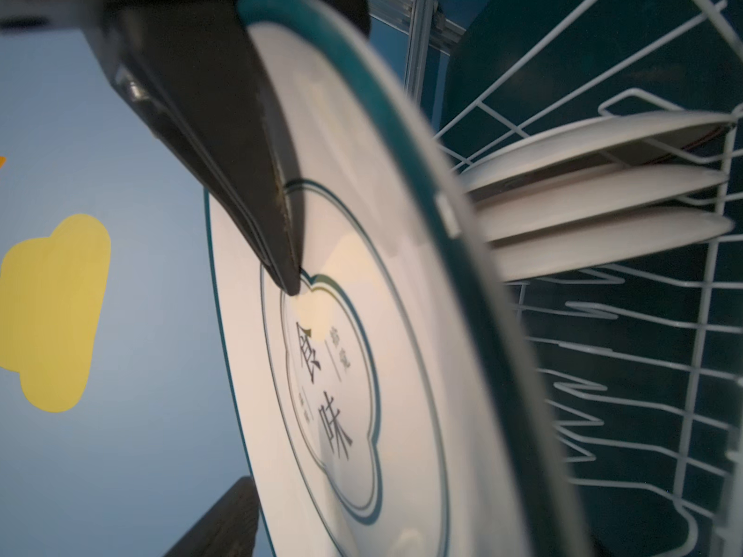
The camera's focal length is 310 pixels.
Sideways and up-down adjustment to point the claw at the round white plate near (594, 191)?
Right 9.7 cm and up 6.9 cm.
How far forward, along the gripper's axis, is the dish rack near (675, 413) from the tips of the jaws?
9.4 cm.
What's the lateral misalignment of the dish rack near (675, 413) relative to the jaws?
Right 19.8 cm.
Is the round white plate near (594, 191) still farther away than 10 cm along the line the tool tip is pointing? (yes/no)
No.
